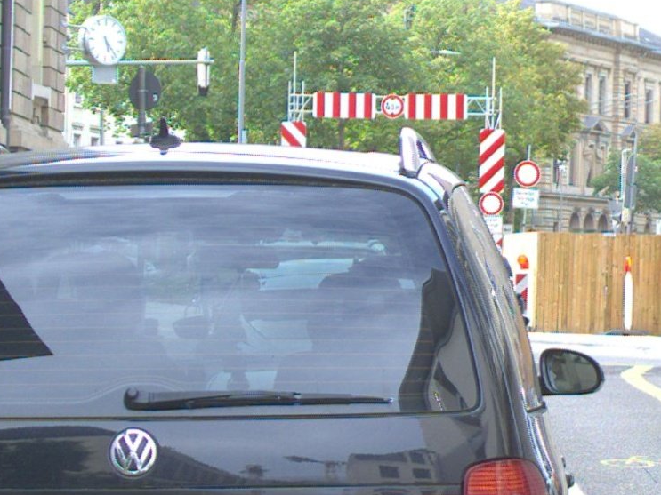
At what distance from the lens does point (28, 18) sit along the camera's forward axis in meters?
47.1

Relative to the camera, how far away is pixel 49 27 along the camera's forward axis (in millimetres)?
47781

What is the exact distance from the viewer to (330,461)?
5.83 m

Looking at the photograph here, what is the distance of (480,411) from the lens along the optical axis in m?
5.86

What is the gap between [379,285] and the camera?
5888mm
